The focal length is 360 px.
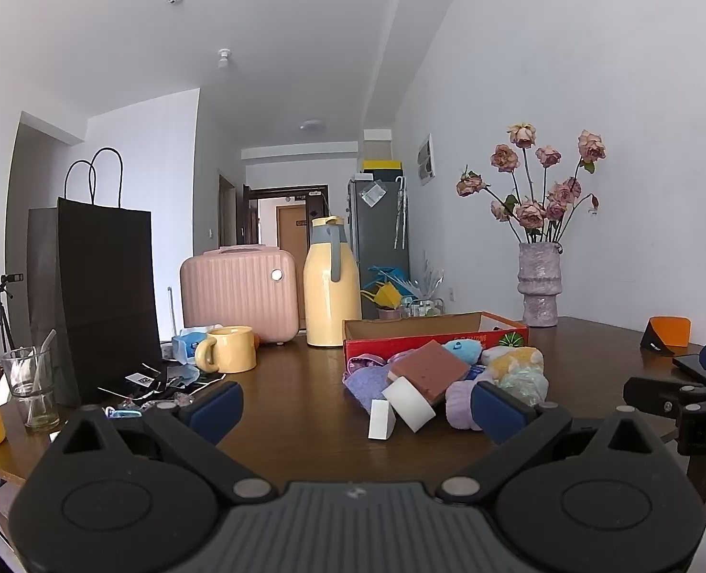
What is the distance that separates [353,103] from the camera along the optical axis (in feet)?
11.404

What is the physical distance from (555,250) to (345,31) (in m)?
2.291

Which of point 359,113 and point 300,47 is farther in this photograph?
point 359,113

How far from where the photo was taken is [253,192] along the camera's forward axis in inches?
191.40

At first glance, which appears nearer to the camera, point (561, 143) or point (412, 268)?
point (561, 143)

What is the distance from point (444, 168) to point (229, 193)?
2.902m

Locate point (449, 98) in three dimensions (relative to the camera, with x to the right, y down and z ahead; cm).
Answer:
(61.6, -122.2, 202.8)

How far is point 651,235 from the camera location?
0.659 m

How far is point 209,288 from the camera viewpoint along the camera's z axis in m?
0.833

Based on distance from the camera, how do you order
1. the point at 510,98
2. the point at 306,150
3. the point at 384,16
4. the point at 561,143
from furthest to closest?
the point at 306,150 → the point at 384,16 → the point at 510,98 → the point at 561,143

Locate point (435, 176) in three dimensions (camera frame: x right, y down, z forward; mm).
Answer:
(605, -810, 2500)

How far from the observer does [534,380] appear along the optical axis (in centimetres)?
38.3

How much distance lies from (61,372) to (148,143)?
314.8cm

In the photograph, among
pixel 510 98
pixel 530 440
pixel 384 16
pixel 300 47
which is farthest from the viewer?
pixel 300 47

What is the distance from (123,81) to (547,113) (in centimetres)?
323.7

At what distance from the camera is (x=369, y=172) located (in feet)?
11.670

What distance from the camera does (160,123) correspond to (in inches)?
108.77

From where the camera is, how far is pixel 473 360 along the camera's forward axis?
51.6cm

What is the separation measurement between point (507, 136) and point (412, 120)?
1793mm

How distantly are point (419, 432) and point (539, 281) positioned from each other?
27.81 inches

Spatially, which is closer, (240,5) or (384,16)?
(240,5)

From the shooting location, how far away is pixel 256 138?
14.108 feet

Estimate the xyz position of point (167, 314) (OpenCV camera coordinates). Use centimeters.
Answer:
(-165.0, 23.8, 286.1)
